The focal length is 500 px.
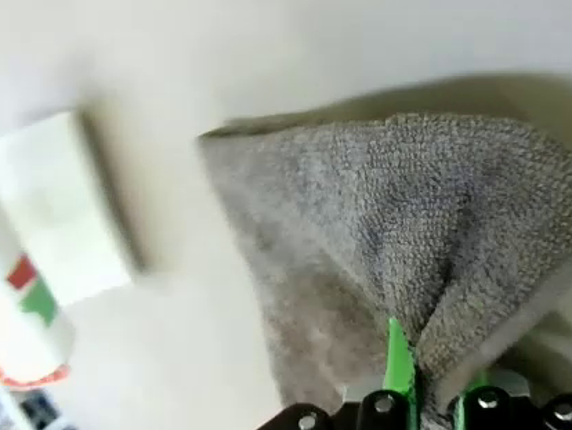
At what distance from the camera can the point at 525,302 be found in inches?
4.16

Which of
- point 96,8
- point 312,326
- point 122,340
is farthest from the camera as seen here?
point 122,340

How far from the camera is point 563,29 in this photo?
10.9 cm

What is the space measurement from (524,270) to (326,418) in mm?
54

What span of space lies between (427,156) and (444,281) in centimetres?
3.1

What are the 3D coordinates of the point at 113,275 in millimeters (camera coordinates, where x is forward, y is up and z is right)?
(270, -34, -97)

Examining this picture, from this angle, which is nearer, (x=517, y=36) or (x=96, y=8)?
(x=517, y=36)

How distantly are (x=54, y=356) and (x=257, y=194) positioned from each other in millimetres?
110

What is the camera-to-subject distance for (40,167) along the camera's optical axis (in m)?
0.254

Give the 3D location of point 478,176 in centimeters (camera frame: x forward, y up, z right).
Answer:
(10.8, 0.9, 4.4)

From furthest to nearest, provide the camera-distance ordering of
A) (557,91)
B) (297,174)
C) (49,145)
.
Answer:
(49,145) → (297,174) → (557,91)

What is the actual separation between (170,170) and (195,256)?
4.6 cm

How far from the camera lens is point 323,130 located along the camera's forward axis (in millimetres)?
141

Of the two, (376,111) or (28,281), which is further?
(28,281)

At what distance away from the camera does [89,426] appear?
1.963 ft

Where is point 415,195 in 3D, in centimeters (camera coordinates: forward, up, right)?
(12.0, 0.5, 3.2)

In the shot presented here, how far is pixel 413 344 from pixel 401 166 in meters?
0.047

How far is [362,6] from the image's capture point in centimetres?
14.1

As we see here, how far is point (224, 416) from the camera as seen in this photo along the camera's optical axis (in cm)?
31.7

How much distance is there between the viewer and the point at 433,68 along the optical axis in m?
0.137

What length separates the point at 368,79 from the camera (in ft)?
0.497

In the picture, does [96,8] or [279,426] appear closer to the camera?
[279,426]
